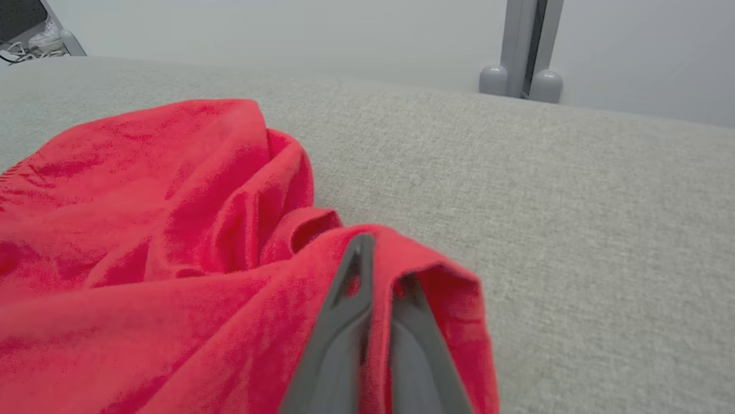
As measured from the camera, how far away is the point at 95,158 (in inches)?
9.13

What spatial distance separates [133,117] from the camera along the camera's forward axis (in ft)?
0.782

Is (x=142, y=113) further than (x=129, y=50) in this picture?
No

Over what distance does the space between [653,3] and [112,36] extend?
0.990 meters

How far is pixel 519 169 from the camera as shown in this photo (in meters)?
0.228

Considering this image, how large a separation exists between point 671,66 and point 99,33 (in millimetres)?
1069

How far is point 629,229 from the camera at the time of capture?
0.611 ft

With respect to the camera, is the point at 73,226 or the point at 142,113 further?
the point at 142,113

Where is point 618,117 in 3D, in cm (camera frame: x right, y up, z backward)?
(17.5, 6.2, -27.4)

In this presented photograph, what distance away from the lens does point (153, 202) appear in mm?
204

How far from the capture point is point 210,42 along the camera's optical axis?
2.510 ft

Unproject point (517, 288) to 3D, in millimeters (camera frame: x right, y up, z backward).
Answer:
(65, -35, -169)

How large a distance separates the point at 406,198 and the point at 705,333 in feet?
0.465

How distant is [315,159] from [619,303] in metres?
0.180

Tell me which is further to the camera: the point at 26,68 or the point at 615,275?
the point at 26,68

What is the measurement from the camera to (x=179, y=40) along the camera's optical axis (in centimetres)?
79.7

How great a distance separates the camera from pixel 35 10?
156.4cm

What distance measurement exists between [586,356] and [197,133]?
0.712 feet

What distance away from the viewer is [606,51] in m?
0.486

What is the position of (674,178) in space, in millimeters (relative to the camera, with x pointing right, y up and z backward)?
(169, 16, -213)

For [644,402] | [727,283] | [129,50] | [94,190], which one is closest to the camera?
[644,402]

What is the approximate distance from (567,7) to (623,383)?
47.5cm

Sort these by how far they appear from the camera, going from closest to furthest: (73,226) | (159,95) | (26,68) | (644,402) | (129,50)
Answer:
(644,402)
(73,226)
(159,95)
(26,68)
(129,50)
